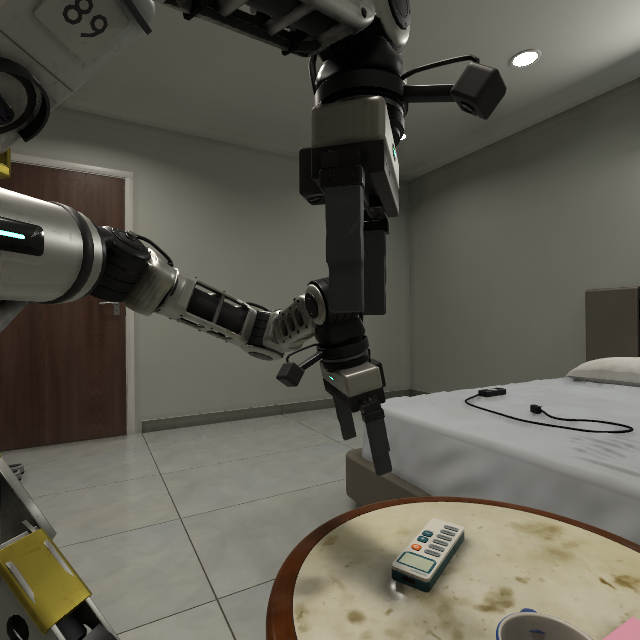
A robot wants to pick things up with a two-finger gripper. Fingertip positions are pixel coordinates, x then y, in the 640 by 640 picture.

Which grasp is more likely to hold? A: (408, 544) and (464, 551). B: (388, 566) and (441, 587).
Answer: A

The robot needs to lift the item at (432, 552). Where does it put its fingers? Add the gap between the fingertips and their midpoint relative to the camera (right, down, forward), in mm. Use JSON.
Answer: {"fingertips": [[403, 547], [455, 569]], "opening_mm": 84, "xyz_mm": [161, 354, 596]}

